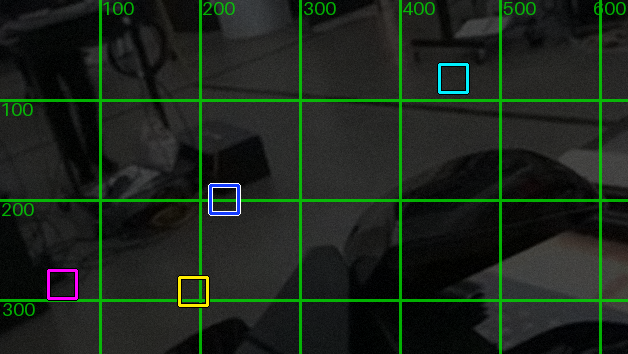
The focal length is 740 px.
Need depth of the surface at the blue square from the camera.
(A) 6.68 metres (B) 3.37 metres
(B) 3.37 metres
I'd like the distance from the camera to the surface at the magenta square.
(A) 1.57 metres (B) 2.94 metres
(B) 2.94 metres
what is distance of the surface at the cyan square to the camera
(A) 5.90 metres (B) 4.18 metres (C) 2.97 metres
(B) 4.18 metres
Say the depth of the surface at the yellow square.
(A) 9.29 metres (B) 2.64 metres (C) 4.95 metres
(B) 2.64 metres
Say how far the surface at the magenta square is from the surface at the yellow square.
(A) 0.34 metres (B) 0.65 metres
(B) 0.65 metres
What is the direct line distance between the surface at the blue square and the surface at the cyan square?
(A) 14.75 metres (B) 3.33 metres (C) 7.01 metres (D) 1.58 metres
(D) 1.58 metres
